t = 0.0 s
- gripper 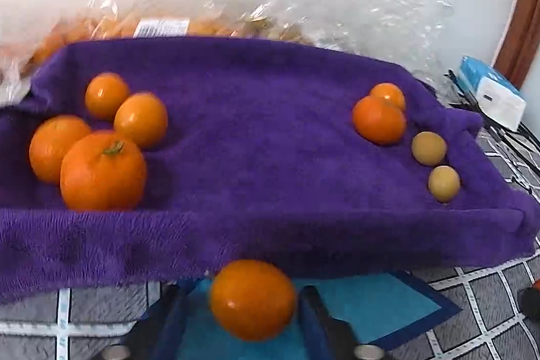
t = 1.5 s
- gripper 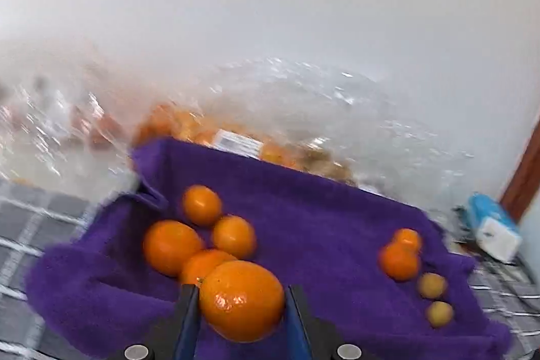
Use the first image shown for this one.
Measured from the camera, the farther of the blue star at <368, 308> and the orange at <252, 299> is the blue star.
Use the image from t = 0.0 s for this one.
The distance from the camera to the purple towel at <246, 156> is 183 mm.
